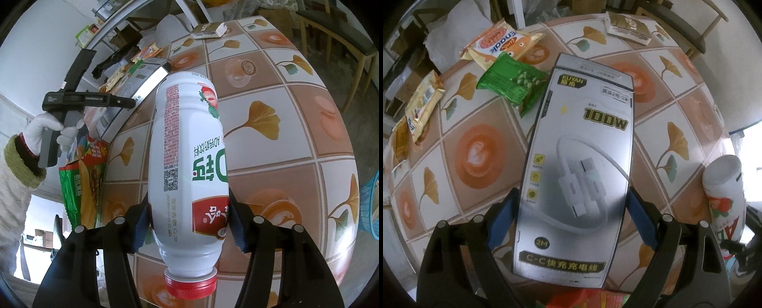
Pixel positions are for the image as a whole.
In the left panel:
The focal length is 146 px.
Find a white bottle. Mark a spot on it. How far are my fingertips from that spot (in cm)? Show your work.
Where the fingertips would meet: at (189, 196), depth ~ 12.9 cm
White bottle: at (189, 151), depth ~ 9.3 cm
Forward = object depth - fingertip depth = 9.3 - 12.9 = -3.6 cm
Right of the fingertips ~ 0.0 cm
Down from the fingertips ~ -3.9 cm
Distance = sqrt(forward**2 + right**2 + down**2) = sqrt((-3.6)**2 + 0.0**2 + (-3.9)**2) = 5.3 cm
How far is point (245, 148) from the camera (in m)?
0.131
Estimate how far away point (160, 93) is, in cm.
12.1
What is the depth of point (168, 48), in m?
0.322
